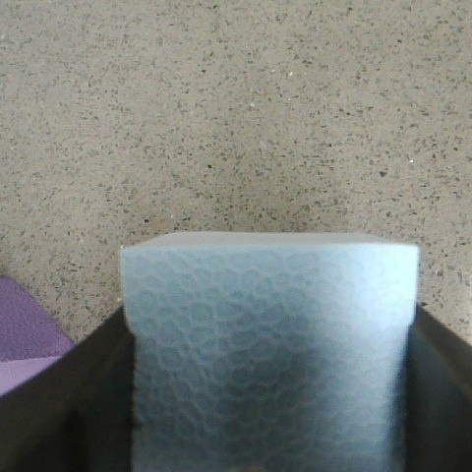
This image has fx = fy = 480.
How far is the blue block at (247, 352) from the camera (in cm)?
9.5
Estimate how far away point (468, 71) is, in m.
0.252
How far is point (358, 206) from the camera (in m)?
0.246
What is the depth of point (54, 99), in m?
0.297
